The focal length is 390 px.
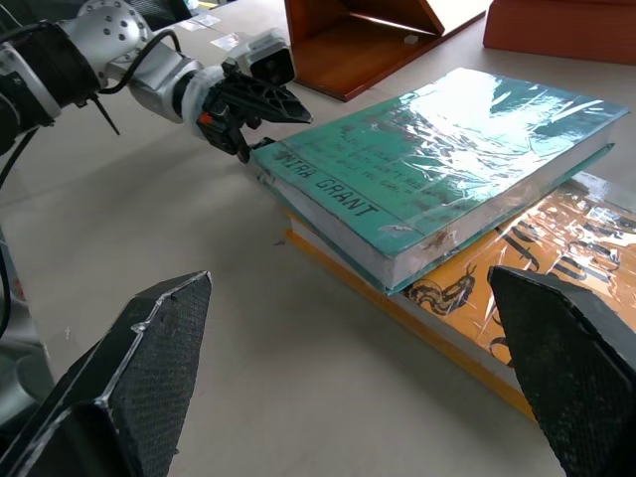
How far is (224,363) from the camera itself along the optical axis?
0.789 feet

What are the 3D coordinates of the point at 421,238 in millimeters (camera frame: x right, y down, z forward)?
(58, 1, 205)

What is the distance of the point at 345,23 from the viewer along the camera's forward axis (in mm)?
560

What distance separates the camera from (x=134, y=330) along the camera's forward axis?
67 millimetres

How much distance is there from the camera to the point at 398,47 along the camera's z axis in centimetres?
48.4

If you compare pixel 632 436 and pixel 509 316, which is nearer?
pixel 632 436

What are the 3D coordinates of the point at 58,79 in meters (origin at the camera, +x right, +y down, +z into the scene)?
(-0.206, -0.129, 0.314)

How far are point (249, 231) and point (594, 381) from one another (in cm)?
27.6

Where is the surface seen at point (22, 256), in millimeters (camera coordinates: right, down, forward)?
(-256, 17, 343)

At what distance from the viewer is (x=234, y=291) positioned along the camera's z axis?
0.278 meters

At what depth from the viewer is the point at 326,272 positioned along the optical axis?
0.278 metres

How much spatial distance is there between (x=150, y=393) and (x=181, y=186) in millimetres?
333

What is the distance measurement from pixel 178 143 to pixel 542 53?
42.7cm

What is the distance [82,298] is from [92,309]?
1.7 cm

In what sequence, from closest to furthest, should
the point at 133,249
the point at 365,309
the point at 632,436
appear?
the point at 632,436, the point at 365,309, the point at 133,249

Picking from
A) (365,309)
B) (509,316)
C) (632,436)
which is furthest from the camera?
(365,309)

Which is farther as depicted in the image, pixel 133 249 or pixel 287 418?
pixel 133 249

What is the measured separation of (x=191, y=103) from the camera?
1.092 ft

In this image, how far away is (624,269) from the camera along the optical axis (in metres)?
0.213

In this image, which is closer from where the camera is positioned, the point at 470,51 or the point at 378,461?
the point at 378,461

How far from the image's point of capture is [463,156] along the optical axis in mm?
257

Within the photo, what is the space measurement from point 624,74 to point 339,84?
28.9 cm

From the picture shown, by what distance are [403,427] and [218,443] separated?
0.327 feet
